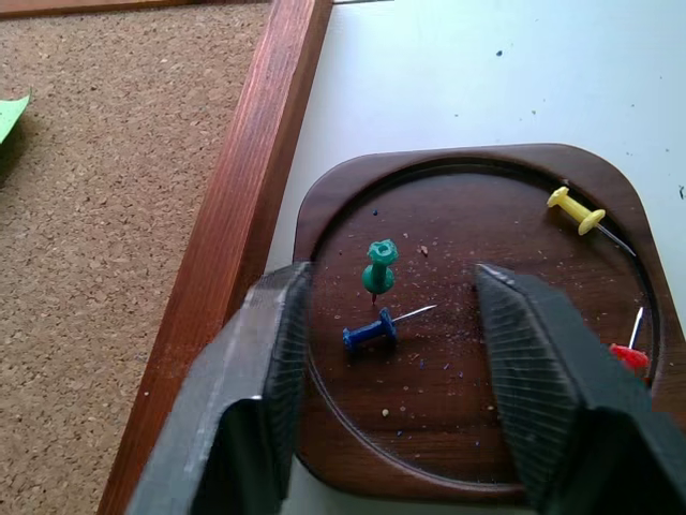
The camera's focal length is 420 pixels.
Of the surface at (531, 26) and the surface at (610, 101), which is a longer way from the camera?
surface at (531, 26)
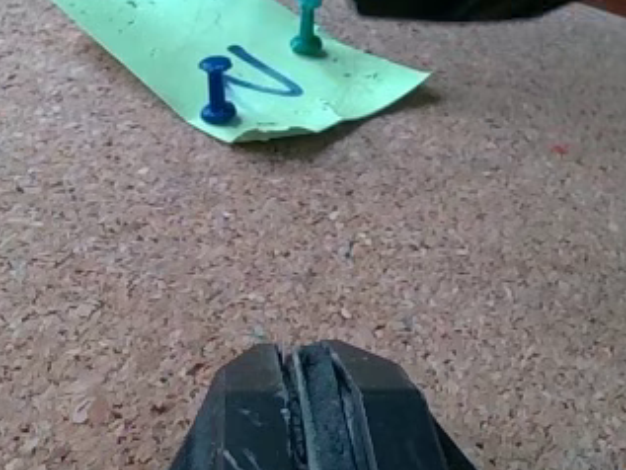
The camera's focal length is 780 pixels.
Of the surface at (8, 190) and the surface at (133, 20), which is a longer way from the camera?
surface at (133, 20)
